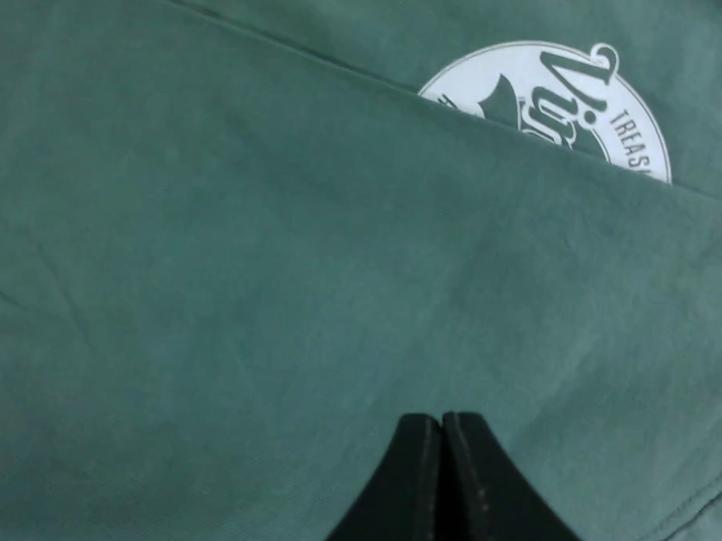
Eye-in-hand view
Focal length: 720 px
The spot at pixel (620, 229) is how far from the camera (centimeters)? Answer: 20.3 cm
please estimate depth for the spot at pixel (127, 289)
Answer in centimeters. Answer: 21.7 cm
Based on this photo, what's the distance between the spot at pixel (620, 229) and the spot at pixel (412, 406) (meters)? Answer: 0.079 m
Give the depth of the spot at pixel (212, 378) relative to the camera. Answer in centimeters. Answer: 21.4 cm
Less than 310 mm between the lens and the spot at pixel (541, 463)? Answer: yes
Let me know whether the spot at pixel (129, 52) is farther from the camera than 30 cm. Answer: no
